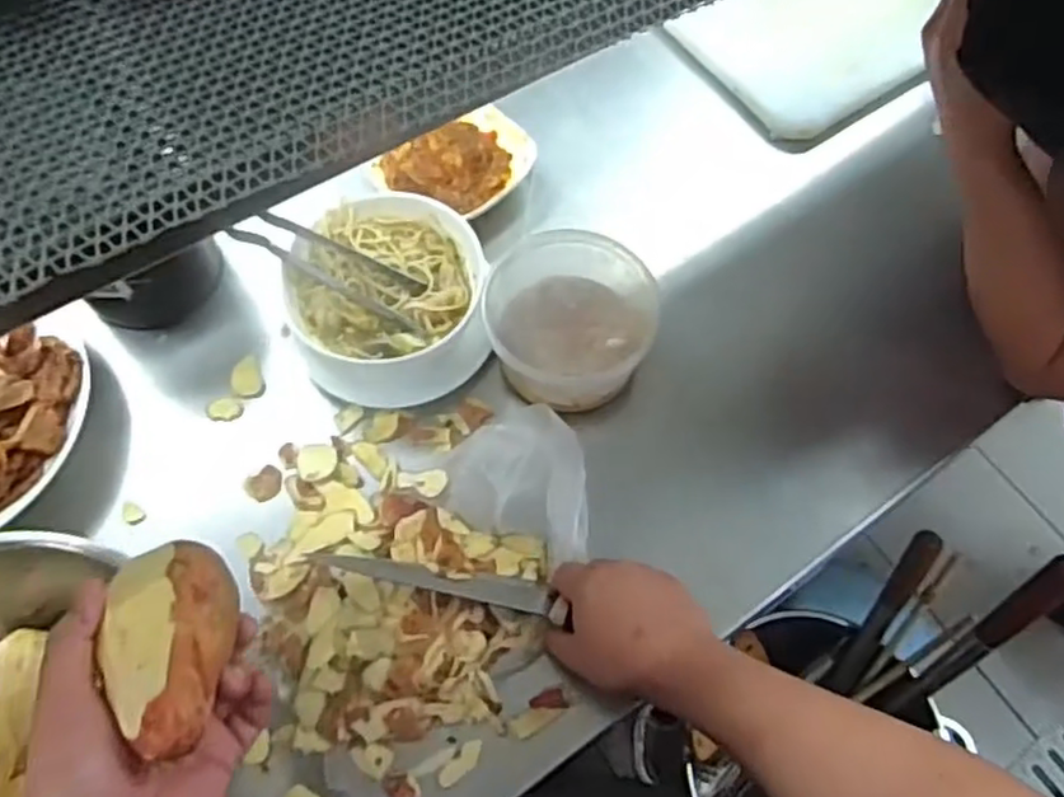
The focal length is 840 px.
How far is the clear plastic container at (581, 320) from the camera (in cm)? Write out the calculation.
Edges: (567, 228), (567, 414)
Real size ≈ 16.5 cm
Size in the image = 414 - 228 = 186 px
Distance from the camera = focal length × real size / size in the image = 840 × 16.5 / 186 = 74.5 cm
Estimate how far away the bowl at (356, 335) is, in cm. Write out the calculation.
Edges: (387, 192), (386, 410)
Real size ≈ 19.2 cm
Size in the image = √((387 - 386)² + (410 - 192)²) = 218 px
Distance from the camera = focal length × real size / size in the image = 840 × 19.2 / 218 = 74.0 cm
